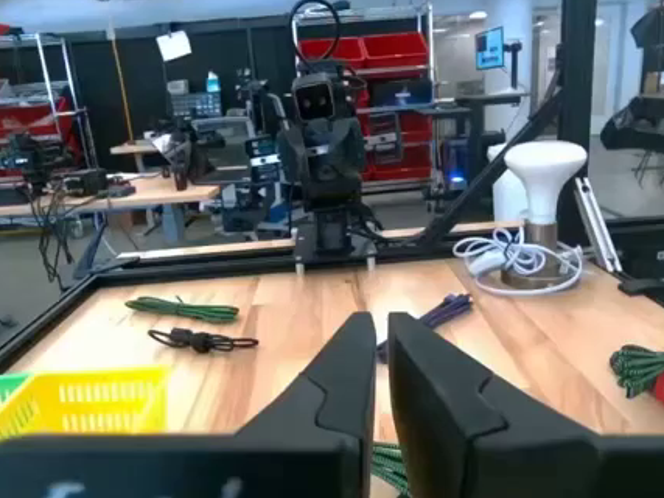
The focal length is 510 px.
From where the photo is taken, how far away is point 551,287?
0.638 m

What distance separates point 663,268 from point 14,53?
18.416ft

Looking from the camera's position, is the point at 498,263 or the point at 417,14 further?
the point at 417,14

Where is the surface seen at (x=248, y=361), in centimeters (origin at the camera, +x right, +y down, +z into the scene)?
(-9.0, 12.1, 54.1)

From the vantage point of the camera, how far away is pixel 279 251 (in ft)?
2.833

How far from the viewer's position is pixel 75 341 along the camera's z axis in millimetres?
624

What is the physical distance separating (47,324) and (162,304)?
149mm

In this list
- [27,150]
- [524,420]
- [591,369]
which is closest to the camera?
[524,420]

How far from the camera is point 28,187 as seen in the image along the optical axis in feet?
7.070

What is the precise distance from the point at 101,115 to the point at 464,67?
353.4 cm

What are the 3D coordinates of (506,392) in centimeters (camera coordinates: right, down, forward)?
(2.4, 2.0, 6.9)

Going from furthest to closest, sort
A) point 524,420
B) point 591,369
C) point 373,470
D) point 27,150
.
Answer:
1. point 27,150
2. point 591,369
3. point 373,470
4. point 524,420

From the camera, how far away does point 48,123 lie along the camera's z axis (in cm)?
478.2

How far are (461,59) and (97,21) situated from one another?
11.338ft

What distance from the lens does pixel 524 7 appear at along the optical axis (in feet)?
14.930

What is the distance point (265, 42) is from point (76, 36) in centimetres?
175.9

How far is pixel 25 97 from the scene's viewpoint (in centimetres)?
474.4

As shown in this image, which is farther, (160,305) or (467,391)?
(160,305)

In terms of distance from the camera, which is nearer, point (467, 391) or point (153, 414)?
point (467, 391)

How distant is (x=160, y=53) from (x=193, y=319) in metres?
4.862

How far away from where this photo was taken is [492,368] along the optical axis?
48.7 cm

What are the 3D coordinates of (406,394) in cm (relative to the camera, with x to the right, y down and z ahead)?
(1.3, 2.5, 8.7)

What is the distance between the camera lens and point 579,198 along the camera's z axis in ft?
2.476
